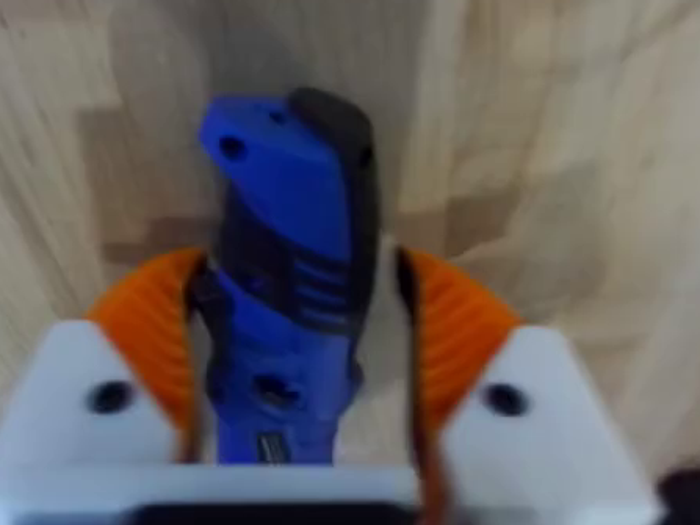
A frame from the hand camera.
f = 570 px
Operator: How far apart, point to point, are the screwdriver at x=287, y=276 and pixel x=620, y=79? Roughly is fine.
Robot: 0.11 meters
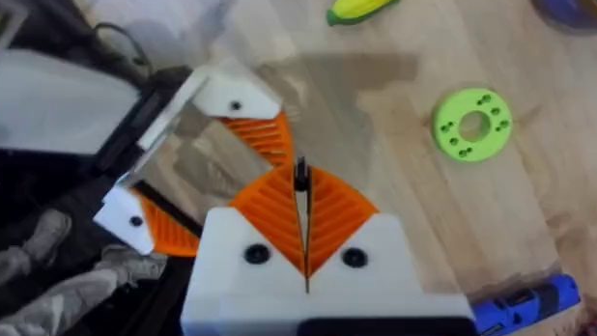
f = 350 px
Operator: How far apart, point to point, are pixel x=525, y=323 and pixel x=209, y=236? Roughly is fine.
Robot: 0.50 meters
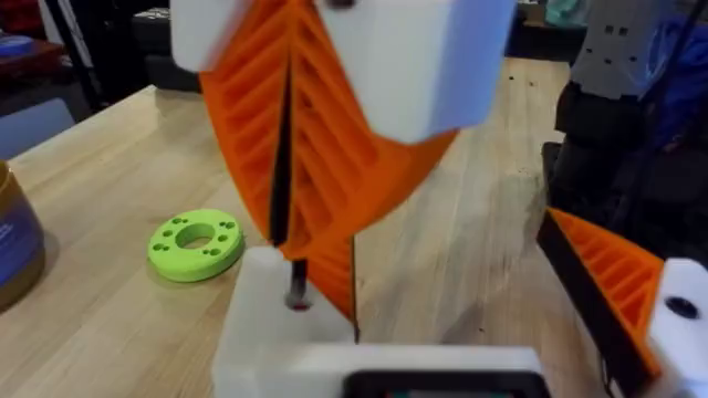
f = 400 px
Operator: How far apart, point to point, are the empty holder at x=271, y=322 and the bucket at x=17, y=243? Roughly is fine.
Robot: 0.35 meters
